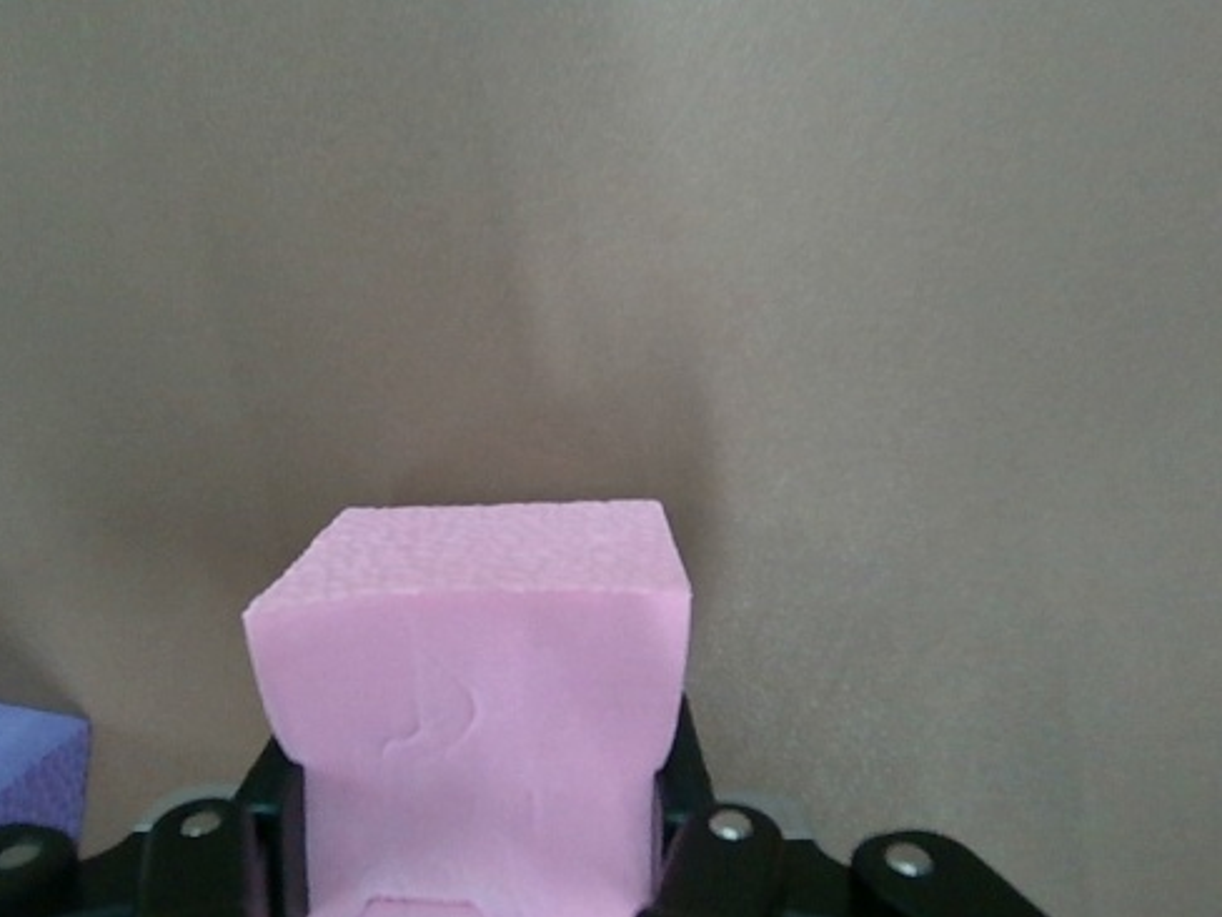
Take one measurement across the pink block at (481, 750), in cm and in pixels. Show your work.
Real span ≈ 5.2 cm
Opposite edges: (289, 750), (667, 750)
Span in pixels = 667 − 289 = 378 px
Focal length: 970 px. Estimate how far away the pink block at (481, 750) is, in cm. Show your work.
Depth = focal length × real span ÷ span in pixels = 970 × 5.2 ÷ 378 = 13.3 cm
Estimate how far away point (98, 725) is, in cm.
19.8
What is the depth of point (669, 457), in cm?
18.8
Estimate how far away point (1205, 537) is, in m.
0.185
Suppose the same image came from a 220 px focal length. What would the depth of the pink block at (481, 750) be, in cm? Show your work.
Depth = focal length × real span ÷ span in pixels = 220 × 5.2 ÷ 378 = 3.0 cm
